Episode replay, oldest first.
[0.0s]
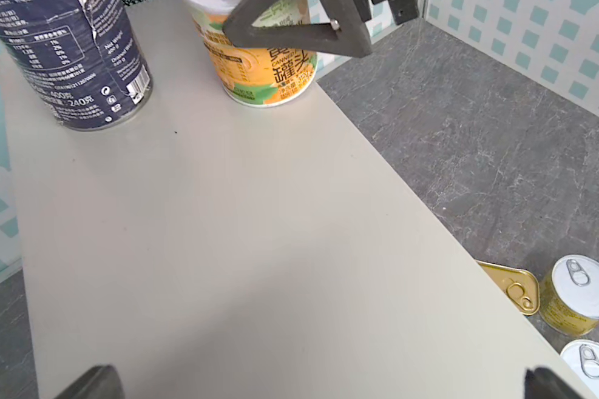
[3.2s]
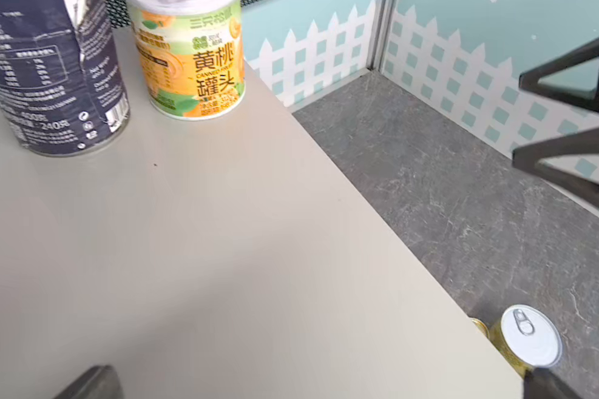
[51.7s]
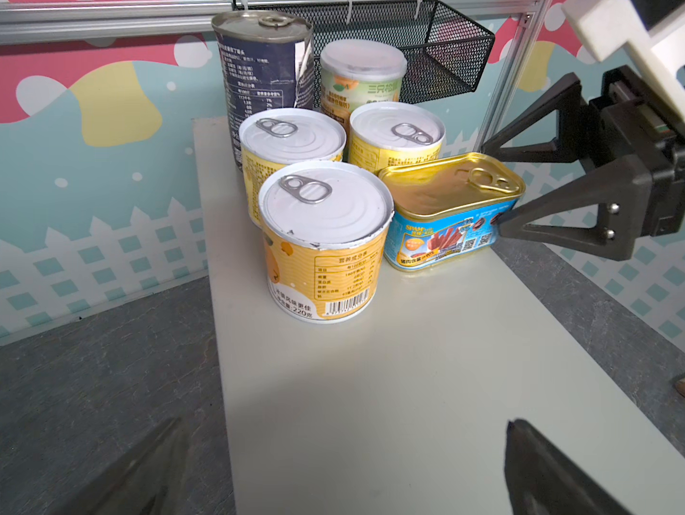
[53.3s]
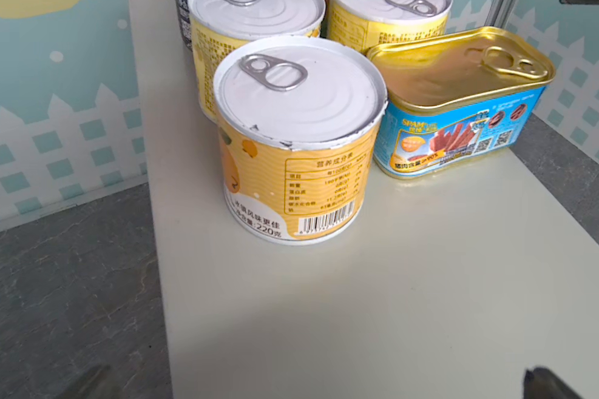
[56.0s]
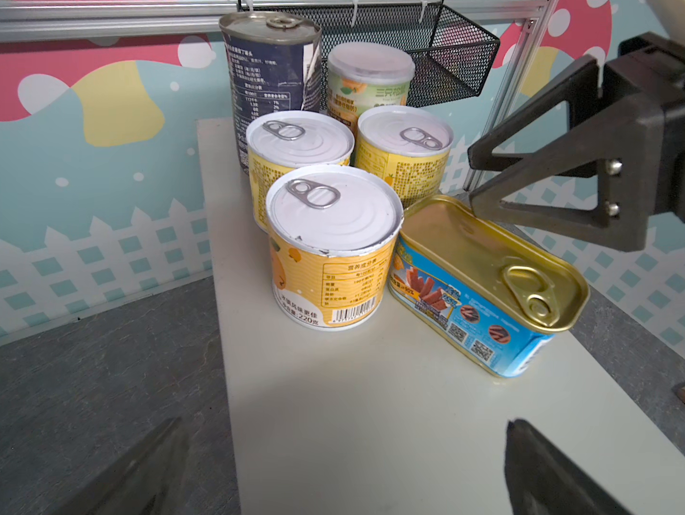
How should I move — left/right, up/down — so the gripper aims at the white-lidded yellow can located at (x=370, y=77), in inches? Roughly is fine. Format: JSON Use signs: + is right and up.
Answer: {"right_in": 1, "up_in": 4}
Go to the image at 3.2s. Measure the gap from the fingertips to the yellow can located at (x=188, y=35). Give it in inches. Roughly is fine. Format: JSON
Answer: {"value_in": 9}
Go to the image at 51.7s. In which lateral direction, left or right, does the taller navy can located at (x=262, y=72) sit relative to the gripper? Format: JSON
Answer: {"value": "left"}
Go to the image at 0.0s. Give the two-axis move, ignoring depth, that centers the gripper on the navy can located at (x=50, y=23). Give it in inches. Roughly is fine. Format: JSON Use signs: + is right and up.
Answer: {"right_in": -6, "up_in": 2}
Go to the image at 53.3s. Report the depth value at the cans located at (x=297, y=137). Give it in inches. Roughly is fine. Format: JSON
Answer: {"value_in": 6}
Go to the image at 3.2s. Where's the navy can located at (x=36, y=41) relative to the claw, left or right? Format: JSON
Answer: {"value": "left"}
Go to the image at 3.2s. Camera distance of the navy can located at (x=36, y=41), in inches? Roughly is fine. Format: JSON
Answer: {"value_in": 8}
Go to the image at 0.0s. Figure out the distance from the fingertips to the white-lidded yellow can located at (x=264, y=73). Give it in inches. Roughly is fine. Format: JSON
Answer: {"value_in": 8}
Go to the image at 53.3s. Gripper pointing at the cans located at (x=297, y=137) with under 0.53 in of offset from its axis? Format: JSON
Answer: {"value": false}
